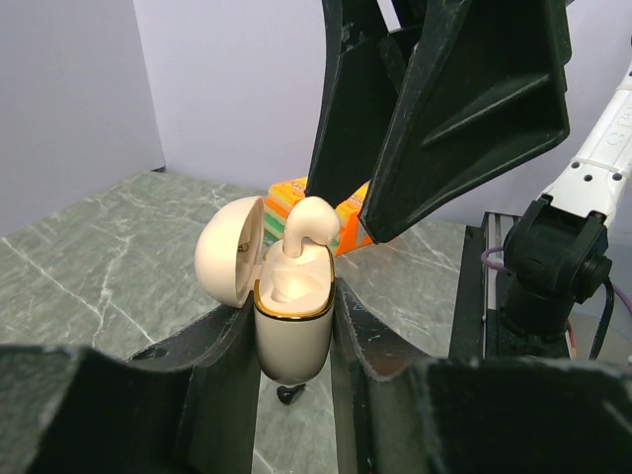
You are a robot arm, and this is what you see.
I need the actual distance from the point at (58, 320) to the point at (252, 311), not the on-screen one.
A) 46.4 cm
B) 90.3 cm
A)
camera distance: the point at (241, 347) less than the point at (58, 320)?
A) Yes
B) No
A)
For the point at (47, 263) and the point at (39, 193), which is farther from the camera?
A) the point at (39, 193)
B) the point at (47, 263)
A)
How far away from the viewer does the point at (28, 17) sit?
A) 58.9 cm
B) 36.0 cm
A)
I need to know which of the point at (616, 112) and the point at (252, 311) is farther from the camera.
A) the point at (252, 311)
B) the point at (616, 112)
B)
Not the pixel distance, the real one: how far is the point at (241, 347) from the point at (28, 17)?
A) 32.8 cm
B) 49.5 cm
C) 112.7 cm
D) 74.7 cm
D)
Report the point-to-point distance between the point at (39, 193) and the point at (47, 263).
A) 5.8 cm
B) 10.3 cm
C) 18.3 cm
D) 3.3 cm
C)
